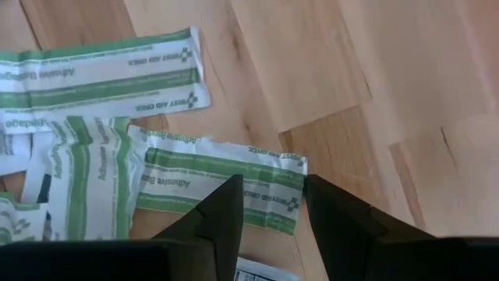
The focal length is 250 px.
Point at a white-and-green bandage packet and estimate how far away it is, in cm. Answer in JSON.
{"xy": [96, 156], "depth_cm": 10.8}
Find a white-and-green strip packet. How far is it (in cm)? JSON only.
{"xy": [132, 78], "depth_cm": 10.9}
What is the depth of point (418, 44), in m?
0.109
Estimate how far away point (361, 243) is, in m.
0.062
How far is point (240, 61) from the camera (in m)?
0.110
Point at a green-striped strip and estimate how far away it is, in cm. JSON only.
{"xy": [168, 159], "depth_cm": 11.0}
